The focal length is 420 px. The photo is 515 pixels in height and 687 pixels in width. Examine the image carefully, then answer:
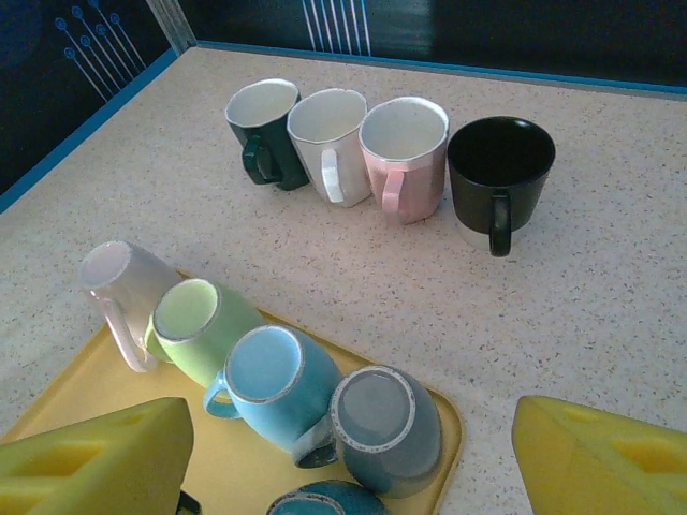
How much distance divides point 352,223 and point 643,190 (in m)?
0.303

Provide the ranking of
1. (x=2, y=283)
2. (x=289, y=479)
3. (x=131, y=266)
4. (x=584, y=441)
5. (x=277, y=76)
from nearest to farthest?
(x=584, y=441) < (x=289, y=479) < (x=131, y=266) < (x=2, y=283) < (x=277, y=76)

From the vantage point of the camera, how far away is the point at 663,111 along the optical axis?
0.482m

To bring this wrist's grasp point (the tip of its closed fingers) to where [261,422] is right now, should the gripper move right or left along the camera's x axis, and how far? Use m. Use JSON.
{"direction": "left", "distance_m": 0.058}

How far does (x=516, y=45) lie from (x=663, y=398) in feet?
1.562

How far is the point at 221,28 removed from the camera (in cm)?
81.3

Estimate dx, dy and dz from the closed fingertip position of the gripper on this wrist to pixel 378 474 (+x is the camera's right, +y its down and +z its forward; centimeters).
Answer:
(1.9, 9.6, 16.4)

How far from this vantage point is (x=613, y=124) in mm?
485

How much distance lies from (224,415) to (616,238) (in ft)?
1.300

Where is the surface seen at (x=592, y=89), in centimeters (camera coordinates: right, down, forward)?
(31.8, -22.2, 53.6)

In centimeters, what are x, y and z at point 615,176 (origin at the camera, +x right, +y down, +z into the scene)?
(28.8, -9.1, 44.3)

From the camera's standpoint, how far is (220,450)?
35.9cm

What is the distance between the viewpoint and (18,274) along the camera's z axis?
54.7 cm

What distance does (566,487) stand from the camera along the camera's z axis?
73 mm

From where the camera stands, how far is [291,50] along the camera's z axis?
29.73 inches

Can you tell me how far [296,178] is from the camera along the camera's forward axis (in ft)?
1.661

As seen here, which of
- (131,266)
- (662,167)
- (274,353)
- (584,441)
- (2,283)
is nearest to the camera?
(584,441)

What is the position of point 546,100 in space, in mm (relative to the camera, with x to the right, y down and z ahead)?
(257, -206, 531)

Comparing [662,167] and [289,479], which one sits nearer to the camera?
[289,479]

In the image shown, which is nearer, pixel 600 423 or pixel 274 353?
pixel 600 423

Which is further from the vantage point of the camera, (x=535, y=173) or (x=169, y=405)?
(x=535, y=173)

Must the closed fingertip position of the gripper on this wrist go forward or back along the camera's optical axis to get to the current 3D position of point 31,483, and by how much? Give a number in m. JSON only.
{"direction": "back", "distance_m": 0.034}

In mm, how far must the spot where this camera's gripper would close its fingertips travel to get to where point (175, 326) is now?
259

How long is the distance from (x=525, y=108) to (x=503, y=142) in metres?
0.185

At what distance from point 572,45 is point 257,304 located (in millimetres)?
515

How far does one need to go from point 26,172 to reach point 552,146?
79.7 centimetres

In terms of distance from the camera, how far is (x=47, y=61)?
26.95 inches
